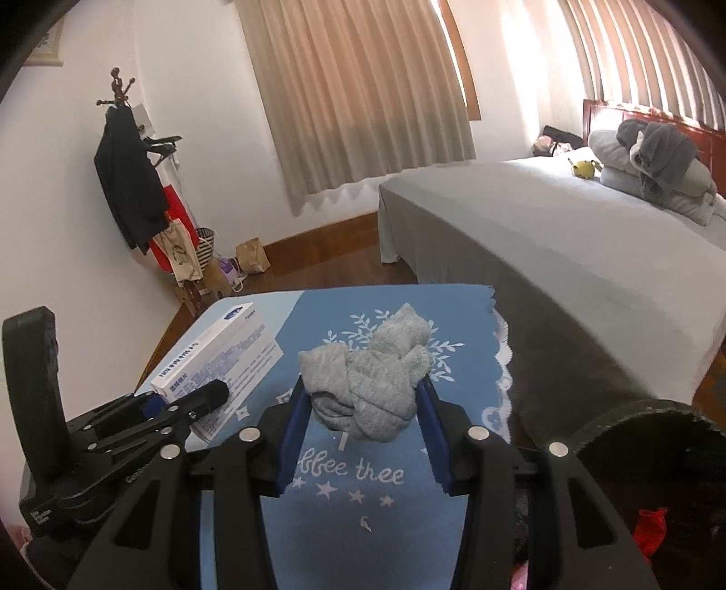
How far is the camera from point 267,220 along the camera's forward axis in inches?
79.03

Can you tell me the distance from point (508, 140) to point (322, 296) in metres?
2.574

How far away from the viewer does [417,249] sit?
1.248m

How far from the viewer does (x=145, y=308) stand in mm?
1230

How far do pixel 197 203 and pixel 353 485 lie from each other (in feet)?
7.324

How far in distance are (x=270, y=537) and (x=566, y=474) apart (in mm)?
244

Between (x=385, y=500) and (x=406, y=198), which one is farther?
(x=406, y=198)

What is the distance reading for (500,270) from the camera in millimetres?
609

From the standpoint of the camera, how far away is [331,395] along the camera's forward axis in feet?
0.337

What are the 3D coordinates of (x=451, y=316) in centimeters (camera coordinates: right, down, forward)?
(11.9, 0.9, 36.8)

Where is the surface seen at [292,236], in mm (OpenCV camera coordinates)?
(-567, -583, 2121)

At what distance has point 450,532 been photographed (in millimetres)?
156

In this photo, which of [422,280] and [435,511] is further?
[422,280]

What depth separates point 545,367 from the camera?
497 millimetres

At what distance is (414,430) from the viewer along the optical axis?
0.804 ft

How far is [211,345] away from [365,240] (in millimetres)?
2065

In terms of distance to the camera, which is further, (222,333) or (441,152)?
(441,152)

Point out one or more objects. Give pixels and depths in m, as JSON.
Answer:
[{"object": "grey bed", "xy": [544, 235], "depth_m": 0.585}]
